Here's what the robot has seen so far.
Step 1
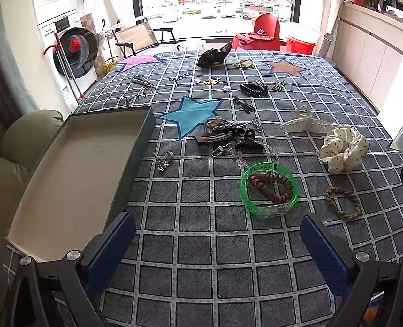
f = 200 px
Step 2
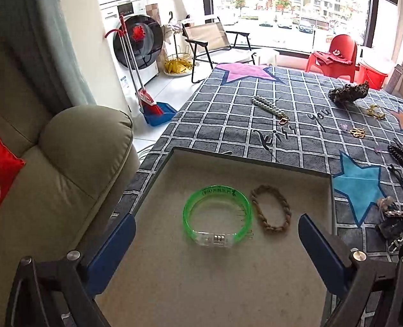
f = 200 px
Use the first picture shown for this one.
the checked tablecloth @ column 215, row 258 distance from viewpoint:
0.197 m
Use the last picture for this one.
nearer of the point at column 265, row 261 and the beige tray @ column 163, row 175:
The point at column 265, row 261
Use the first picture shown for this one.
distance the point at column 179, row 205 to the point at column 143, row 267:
0.090 m
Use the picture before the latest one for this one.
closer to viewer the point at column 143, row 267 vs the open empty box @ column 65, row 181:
The point at column 143, row 267
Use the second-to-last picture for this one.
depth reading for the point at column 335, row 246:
0.068 m
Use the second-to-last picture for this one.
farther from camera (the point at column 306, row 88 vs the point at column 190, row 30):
The point at column 190, row 30
